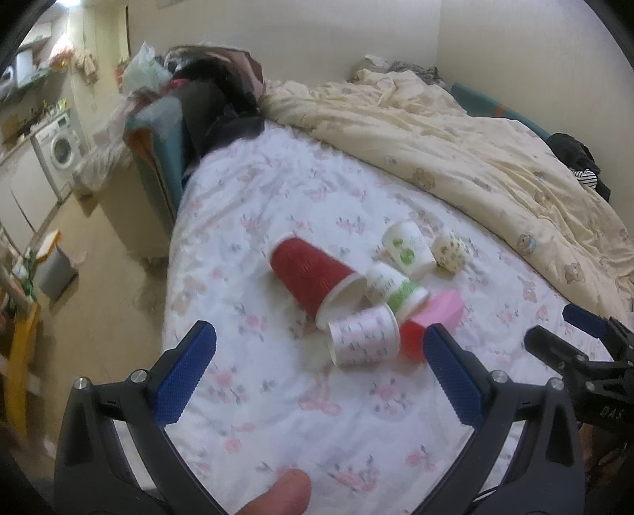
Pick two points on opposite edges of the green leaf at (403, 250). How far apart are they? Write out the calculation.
Physical span ~ 9.3 cm
Edges: (389, 227), (421, 277)
Apparent span = sqrt((421 - 389)**2 + (277 - 227)**2) = 59 px
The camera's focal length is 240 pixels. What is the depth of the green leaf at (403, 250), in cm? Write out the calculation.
Distance from the camera = focal length * physical span / apparent span = 240 * 9.3 / 59 = 37.8 cm
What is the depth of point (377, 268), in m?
0.32
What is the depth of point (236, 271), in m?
0.35
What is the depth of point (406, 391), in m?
0.26
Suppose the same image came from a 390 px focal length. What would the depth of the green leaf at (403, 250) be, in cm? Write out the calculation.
Distance from the camera = focal length * physical span / apparent span = 390 * 9.3 / 59 = 61.5 cm
